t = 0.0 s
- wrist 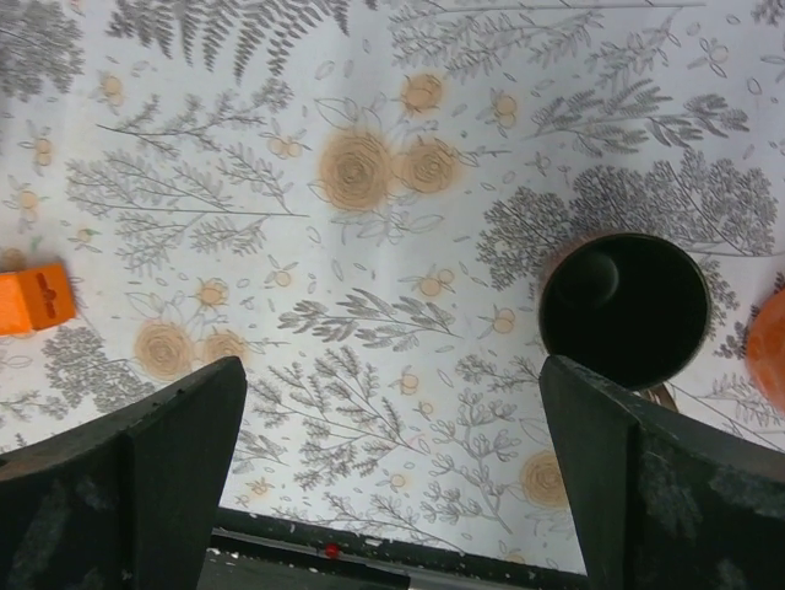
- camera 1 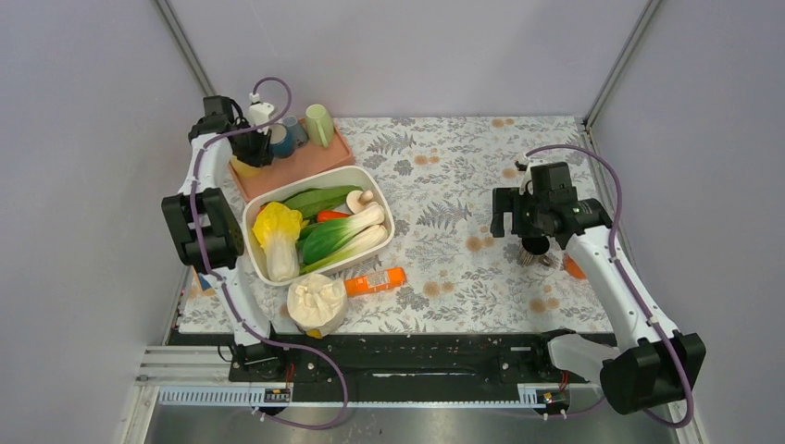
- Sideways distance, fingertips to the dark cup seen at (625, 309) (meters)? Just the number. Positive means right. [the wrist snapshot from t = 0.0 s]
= +0.123
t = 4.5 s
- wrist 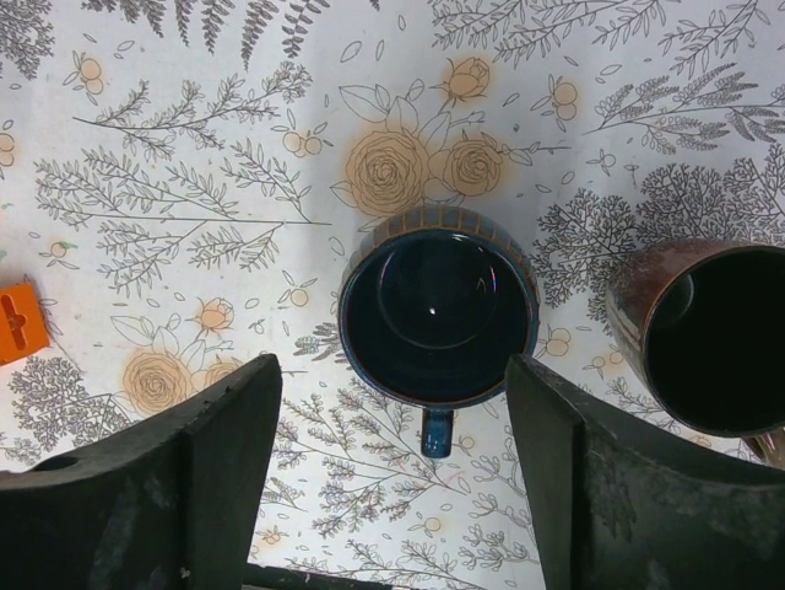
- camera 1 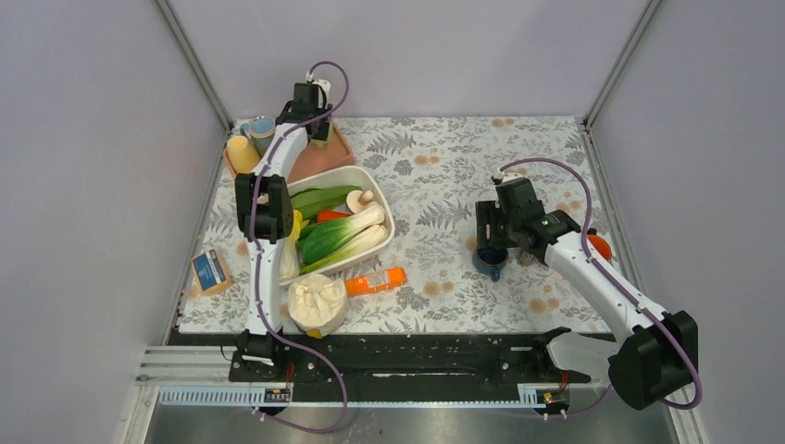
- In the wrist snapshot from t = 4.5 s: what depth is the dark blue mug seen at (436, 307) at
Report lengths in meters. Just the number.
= 0.266
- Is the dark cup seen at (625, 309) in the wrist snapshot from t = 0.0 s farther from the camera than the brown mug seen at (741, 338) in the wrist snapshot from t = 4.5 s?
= Yes.
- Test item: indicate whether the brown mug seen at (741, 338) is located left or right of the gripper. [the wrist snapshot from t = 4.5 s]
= right
